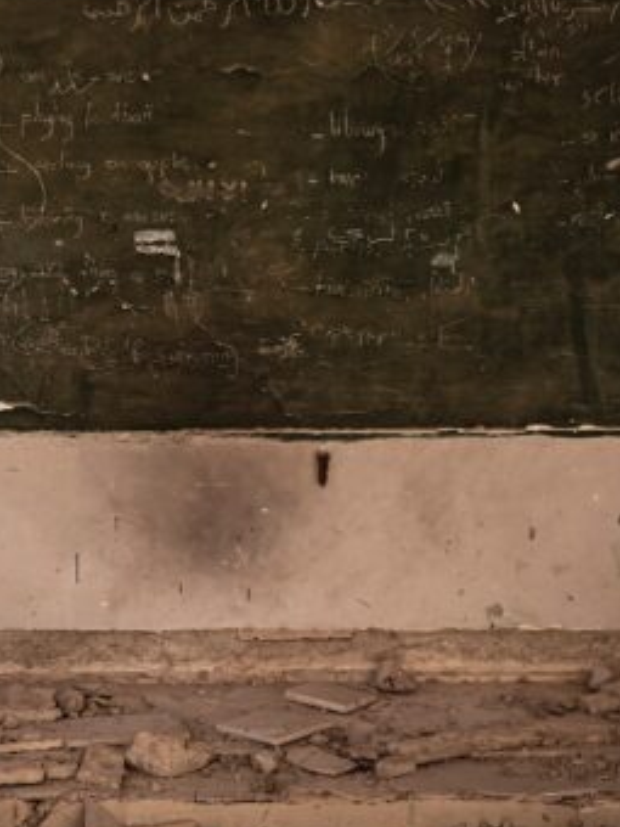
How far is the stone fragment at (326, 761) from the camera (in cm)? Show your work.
Edges: (285, 751), (355, 771)
Real size ~ 23.3 cm
Apparent size = sqrt((355 - 285)**2 + (771 - 751)**2) = 73 px
Focal length ~ 1320 px
Depth = focal length * real size / apparent size = 1320 * 23.3 / 73 = 421.3 cm
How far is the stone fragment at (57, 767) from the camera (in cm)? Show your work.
Edges: (29, 757), (78, 754)
Real size ~ 16.0 cm
Apparent size = sqrt((78 - 29)**2 + (757 - 754)**2) = 49 px
Depth = focal length * real size / apparent size = 1320 * 16.0 / 49 = 431.0 cm
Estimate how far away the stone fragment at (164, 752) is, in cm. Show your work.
Edges: (124, 753), (213, 758)
Real size ~ 28.6 cm
Apparent size = sqrt((213 - 124)**2 + (758 - 753)**2) = 89 px
Depth = focal length * real size / apparent size = 1320 * 28.6 / 89 = 424.2 cm
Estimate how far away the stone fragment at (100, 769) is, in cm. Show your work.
Edges: (75, 773), (126, 773)
Real size ~ 16.2 cm
Apparent size = 126 - 75 = 51 px
Depth = focal length * real size / apparent size = 1320 * 16.2 / 51 = 419.3 cm
